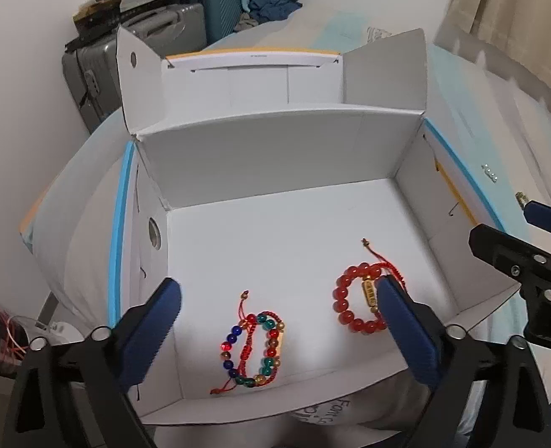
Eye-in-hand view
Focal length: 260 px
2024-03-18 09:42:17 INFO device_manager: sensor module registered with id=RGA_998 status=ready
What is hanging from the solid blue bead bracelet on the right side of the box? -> That bracelet is red, not blue.
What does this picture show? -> Black gripper fingers are positioned around an open white box that holds a multicoloured beaded bracelet and a red beaded one.
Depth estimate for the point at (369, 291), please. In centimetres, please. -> 26.3 centimetres
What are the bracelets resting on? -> The floor of a white box.
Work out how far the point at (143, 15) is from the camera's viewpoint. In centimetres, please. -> 49.9 centimetres
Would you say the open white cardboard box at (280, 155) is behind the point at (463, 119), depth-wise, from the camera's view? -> No
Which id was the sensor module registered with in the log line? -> The sensor module was registered with the id RGA_998.
